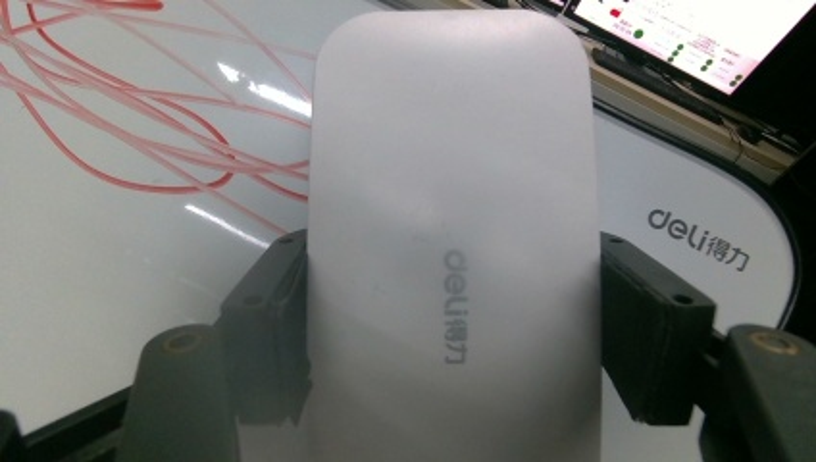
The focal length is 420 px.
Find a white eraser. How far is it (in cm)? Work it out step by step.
Pixel: (453, 239)
Endpoints: (308, 236), (599, 236)
Span in pixels = 599 - 308 = 291 px
Actual span ≈ 5.9 cm
Depth = focal length · actual span / span in pixels = 420 · 5.9 / 291 = 8.5 cm
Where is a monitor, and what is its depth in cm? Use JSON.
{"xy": [693, 45], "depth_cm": 125.9}
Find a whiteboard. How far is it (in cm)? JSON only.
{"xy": [664, 193], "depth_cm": 12.6}
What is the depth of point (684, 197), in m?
0.12
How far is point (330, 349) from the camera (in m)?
0.09
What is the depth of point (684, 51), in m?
1.28
